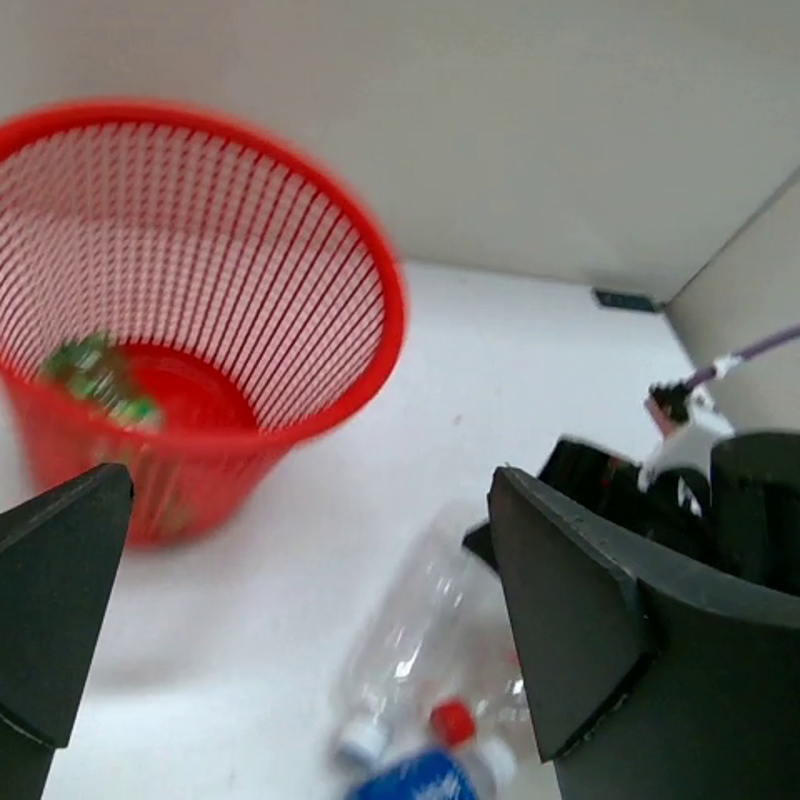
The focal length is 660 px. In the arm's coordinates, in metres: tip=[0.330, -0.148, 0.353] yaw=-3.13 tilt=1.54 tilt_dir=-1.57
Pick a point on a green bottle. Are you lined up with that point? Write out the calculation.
Green bottle: at (105, 379)
Going straight down, the gripper lands at: (128, 741)
Gap right in the image ≈ -0.066 m
Gap up in the image ≈ 0.232 m
Image right, in the arm's axes = (cos(yaw), sin(yaw)) = (cos(-3.13), sin(-3.13)) = (-1.000, -0.012)
Image up, in the arm's axes = (-sin(yaw), cos(yaw)) = (0.012, -1.000)
Move = gap right · image right + gap up · image up = -0.066 · (-1.000, -0.012) + 0.232 · (0.012, -1.000) = (0.069, -0.231) m
Goal = tip + move = (0.330, -0.148) + (0.069, -0.231) = (0.399, -0.379) m
Distance to move = √(0.069² + (-0.231)²) = 0.241 m
Lined up (within 0.02 m)? 0.241 ≥ 0.02, so no
